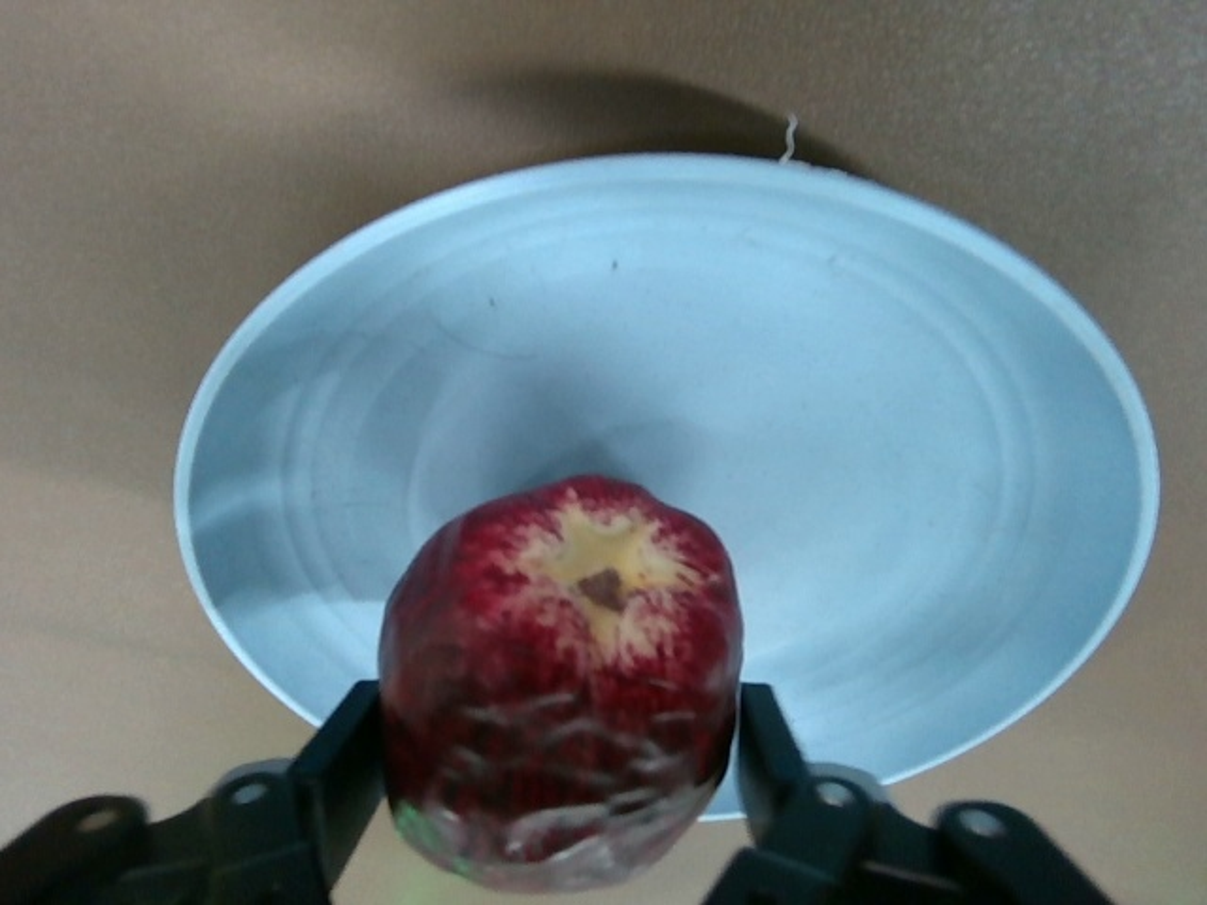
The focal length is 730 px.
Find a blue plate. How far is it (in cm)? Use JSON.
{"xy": [906, 434], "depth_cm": 15.1}
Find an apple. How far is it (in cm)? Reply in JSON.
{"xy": [561, 685], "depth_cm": 11.1}
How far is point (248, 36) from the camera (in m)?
0.112
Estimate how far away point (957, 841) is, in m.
0.098
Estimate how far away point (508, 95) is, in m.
0.116
